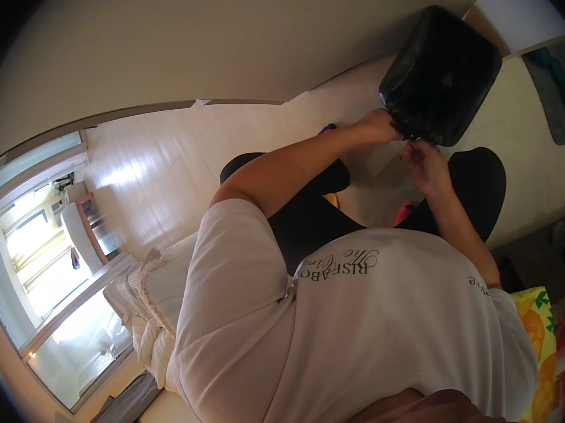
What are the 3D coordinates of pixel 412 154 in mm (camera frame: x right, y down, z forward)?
(257, -116, 367)

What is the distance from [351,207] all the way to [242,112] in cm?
56.5

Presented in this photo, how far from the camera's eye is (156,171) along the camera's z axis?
1169 mm

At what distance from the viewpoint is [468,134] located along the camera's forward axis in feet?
1.490

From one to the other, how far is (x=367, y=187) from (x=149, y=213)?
1489mm

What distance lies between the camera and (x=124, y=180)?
1414mm

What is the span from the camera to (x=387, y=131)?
1.019 feet

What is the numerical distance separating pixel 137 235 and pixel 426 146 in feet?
6.968

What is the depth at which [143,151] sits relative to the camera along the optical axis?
1138 millimetres

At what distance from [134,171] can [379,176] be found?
1.520 meters

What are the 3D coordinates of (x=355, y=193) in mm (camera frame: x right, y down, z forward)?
(255, -65, 737)

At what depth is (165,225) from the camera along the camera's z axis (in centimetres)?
142.0

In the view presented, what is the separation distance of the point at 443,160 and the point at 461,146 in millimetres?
368

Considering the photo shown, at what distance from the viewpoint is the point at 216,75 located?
1.832 ft

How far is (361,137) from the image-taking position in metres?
0.305

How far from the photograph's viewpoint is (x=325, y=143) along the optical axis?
301 mm

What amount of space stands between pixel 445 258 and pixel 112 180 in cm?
219.7

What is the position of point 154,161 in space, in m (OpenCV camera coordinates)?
(-0.780, -0.311, 1.136)
